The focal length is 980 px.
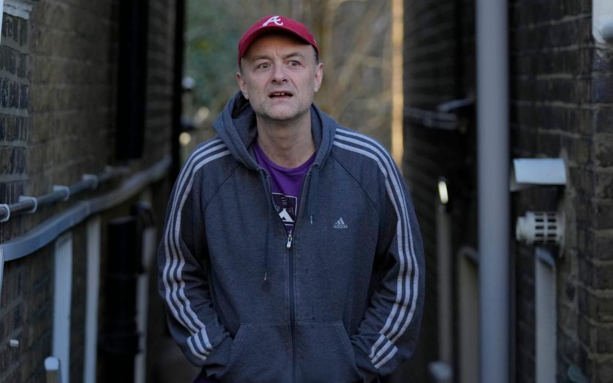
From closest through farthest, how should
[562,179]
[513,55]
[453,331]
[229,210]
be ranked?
[229,210]
[562,179]
[513,55]
[453,331]

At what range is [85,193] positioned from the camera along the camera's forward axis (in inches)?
212

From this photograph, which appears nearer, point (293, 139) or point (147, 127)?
point (293, 139)

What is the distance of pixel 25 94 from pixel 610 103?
2216mm

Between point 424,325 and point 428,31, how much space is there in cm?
293

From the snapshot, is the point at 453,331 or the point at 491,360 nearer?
the point at 491,360

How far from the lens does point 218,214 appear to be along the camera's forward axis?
325cm

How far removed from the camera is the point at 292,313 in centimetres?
319

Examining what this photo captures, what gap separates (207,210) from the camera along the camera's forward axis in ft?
10.7

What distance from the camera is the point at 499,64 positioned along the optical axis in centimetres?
476

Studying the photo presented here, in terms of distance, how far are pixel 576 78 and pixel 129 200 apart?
4607 millimetres

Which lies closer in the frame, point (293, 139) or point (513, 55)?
point (293, 139)

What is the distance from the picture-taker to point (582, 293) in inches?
150

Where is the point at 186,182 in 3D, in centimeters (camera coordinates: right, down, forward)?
(-40, -3, 329)

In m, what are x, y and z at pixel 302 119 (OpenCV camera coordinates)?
(-0.01, -0.24, 3.30)

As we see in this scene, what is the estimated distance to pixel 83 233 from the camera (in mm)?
5480

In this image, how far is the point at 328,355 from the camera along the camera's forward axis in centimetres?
321

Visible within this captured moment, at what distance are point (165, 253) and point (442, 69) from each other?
195 inches

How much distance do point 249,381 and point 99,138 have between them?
9.96 feet

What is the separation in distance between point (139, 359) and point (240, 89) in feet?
15.3

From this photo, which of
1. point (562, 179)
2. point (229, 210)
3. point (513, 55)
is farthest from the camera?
point (513, 55)

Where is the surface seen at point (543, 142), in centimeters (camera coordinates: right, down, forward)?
(109, -22, 451)

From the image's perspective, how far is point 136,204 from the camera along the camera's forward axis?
7.54 metres
